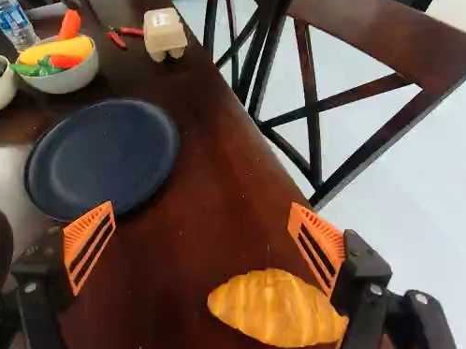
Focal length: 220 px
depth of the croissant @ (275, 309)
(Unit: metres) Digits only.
0.210
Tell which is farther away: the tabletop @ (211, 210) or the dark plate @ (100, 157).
dark plate
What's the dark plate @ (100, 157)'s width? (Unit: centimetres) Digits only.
24.5
